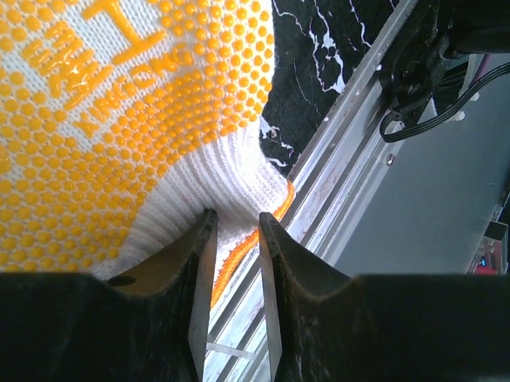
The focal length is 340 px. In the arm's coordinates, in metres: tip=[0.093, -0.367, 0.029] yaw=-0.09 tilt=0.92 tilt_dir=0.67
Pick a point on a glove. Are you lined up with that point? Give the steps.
Glove: at (118, 77)
Where the gripper would land if it went straight down: (237, 218)
Offset right in the image ≈ -0.046 m
Offset up in the image ≈ 0.060 m
Image right, in the arm's axes = (cos(yaw), sin(yaw)) = (cos(-0.09), sin(-0.09)) = (0.996, -0.090)
Image up, in the arm's axes = (-sin(yaw), cos(yaw)) = (0.090, 0.996)
Move = offset right × image right + offset up × image up = -0.046 × (0.996, -0.090) + 0.060 × (0.090, 0.996) = (-0.040, 0.064) m
Goal = tip + move = (0.093, -0.367) + (-0.040, 0.064) = (0.053, -0.303) m
Length of the move = √((-0.040)² + 0.064²) = 0.075 m
Lined up (within 0.02 m)? 0.075 ≥ 0.02, so no
